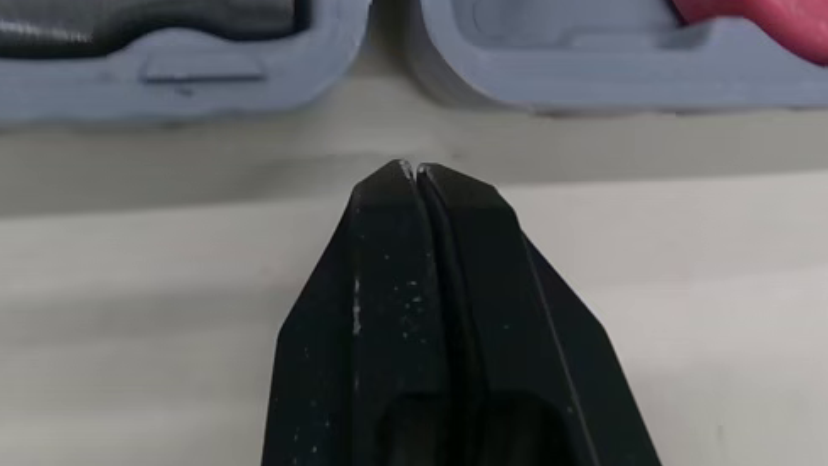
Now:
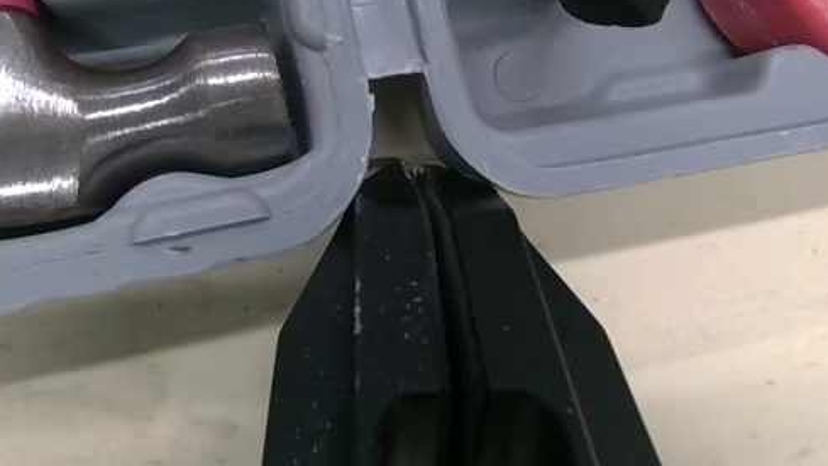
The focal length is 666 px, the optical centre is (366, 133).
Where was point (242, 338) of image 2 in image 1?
[216, 207]
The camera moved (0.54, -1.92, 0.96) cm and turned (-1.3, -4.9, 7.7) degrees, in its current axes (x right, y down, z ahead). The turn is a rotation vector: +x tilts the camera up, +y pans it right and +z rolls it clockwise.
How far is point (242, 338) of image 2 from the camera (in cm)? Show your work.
In image 1: (216, 207)
Lens distortion: small
Without the rotation = (216, 207) rotated by (1.3, 4.9, -7.7) degrees = (285, 206)
Disparity in y = 206 - 338 = -132 px
Pixels from centre = 206 - 133 = 73 px
Depth = (focal length * move down - pixels from centre * move ahead) / disparity = (666 * (-1.92) - 73 * 0.96) / (-132) = (-1278.72 - 70.08) / (-132) = -1348.8 / (-132) = 10.2 cm
